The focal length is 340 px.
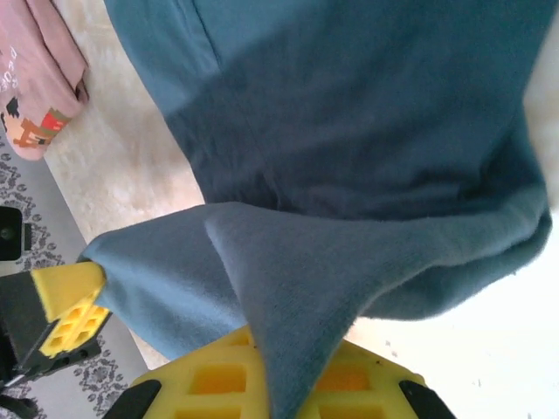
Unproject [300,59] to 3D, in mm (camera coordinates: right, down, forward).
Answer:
(11, -86, 192)

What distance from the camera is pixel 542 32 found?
12.2 cm

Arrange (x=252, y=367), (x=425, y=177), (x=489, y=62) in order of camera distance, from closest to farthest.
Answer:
(x=252, y=367) → (x=489, y=62) → (x=425, y=177)

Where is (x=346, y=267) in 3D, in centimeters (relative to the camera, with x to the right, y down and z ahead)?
(1.7, 1.4, 8.8)

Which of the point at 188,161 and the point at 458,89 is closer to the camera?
the point at 458,89

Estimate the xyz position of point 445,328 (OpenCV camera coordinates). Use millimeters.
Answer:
(96, 66, 196)

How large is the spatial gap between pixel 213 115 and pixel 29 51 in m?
0.28

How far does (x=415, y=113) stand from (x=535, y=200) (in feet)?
0.20

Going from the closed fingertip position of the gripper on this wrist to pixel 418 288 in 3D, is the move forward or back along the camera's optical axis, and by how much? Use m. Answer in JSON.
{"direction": "forward", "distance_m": 0.035}

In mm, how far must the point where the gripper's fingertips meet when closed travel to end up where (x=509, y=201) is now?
111

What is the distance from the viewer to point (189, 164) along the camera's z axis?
1.000 ft

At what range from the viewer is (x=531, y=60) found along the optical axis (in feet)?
0.42

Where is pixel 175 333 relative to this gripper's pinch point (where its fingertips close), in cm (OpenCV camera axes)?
(-5.3, 2.5, 7.9)

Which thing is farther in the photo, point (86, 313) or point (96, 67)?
point (96, 67)

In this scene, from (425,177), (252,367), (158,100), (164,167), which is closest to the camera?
(252,367)

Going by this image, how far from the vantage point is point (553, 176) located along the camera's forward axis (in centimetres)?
13.7

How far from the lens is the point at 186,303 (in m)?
0.15

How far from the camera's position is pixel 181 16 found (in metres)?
0.24

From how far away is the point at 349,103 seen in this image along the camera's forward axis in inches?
7.19

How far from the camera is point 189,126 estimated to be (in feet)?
0.90

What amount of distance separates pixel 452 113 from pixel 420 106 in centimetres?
1.5

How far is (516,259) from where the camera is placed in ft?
0.47

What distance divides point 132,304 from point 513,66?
0.718 ft

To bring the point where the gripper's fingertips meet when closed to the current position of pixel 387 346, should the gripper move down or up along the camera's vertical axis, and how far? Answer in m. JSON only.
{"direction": "down", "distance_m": 0.055}

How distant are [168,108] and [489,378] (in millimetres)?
290

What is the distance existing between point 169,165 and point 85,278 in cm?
14.5
